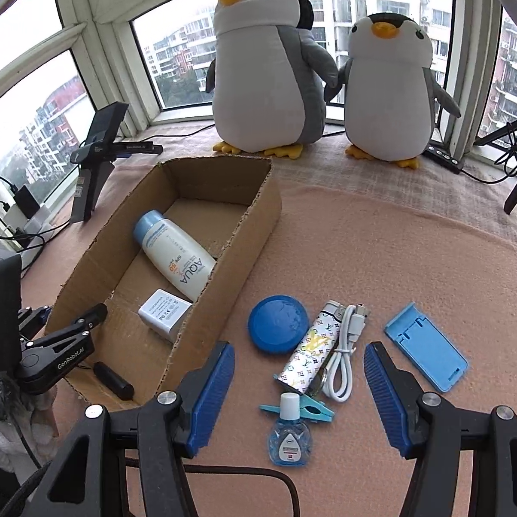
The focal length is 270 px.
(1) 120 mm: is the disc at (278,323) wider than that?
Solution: no
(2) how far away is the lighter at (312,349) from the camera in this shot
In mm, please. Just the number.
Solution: 191
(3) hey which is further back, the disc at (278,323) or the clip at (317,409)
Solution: disc
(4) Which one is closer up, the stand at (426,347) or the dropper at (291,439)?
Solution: dropper
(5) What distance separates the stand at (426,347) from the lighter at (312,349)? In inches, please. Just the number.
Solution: 3.7
